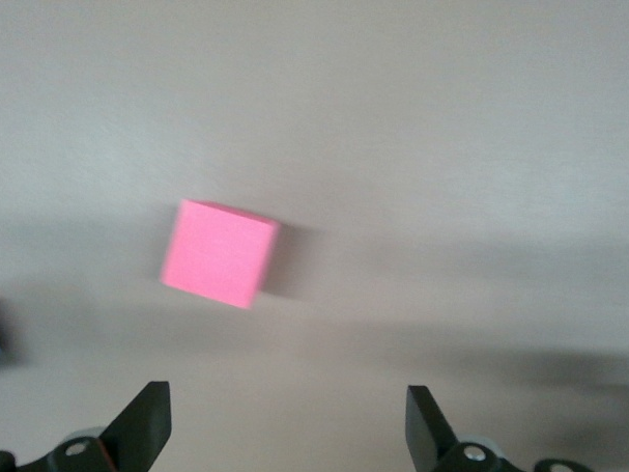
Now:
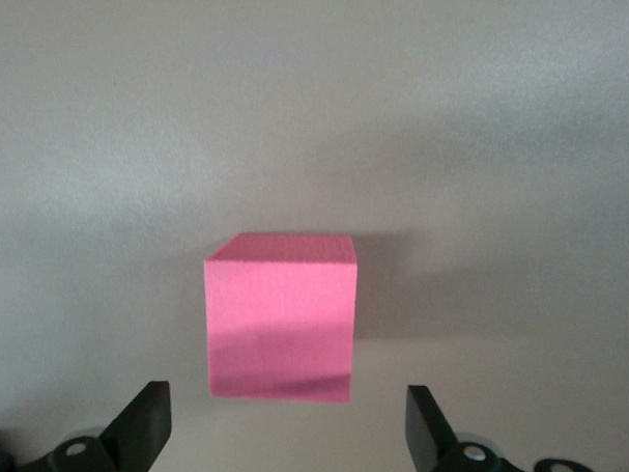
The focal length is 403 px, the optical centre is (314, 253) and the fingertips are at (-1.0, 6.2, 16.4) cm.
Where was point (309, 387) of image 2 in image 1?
[225, 291]
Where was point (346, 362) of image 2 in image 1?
[251, 282]
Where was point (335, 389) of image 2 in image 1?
[240, 296]
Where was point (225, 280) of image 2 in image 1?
[193, 215]
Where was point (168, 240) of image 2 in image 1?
[161, 194]
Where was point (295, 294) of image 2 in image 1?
[233, 234]
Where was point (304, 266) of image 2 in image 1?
[243, 218]
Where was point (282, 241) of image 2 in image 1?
[236, 211]
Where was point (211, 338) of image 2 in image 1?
[174, 246]
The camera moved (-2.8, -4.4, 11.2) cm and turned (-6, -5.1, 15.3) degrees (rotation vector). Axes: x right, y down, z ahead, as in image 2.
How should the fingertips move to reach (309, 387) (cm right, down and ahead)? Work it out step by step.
In image 1: (225, 291)
Lens distortion: small
Corrected for the turn = (225, 291) rotated by (6, 5.1, -15.3) degrees = (269, 266)
Shift in y = 266 − 387 = -121 px
Pixels from centre = 266 − 253 = 13 px
Depth = (focal length × move down − pixels from centre × move ahead) / shift = (403 × (-4.4) − 13 × 11.2) / (-121) = (-1773.2 − 145.6) / (-121) = -1918.8 / (-121) = 15.9 cm
Right of the camera = (x − centre x) × depth / focal length = (309 − 314) × 15.9 / 403 = -0.2 cm
Down from the camera = (y − centre y) × depth / focal length = (387 − 253) × 15.9 / 403 = 5.3 cm
From the fingertips = (right, down, depth) − fingertips = (-0.2, 5.3, 15.9) − (-1.0, 6.2, 16.4) = (0.8, -0.9, -0.5) cm
If I closed now, would that point be between the fingertips? yes
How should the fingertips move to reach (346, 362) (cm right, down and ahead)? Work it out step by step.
In image 1: (251, 282)
Lens distortion: small
Corrected for the turn = (251, 282) rotated by (6, 5.1, -15.3) degrees = (291, 251)
Shift in y = 251 − 362 = -111 px
Pixels from centre = 251 − 253 = -2 px
Depth = (focal length × move down − pixels from centre × move ahead) / shift = (403 × (-4.4) − (-2) × 11.2) / (-111) = (-1773.2 − (-22.4)) / (-111) = -1750.8 / (-111) = 15.8 cm
Right of the camera = (x − centre x) × depth / focal length = (346 − 314) × 15.8 / 403 = 1.3 cm
Down from the camera = (y − centre y) × depth / focal length = (362 − 253) × 15.8 / 403 = 4.3 cm
From the fingertips = (right, down, depth) − fingertips = (1.3, 4.3, 15.8) − (-1.0, 6.2, 16.4) = (2.3, -1.9, -0.6) cm
If I closed now, would that point be between the fingertips? no
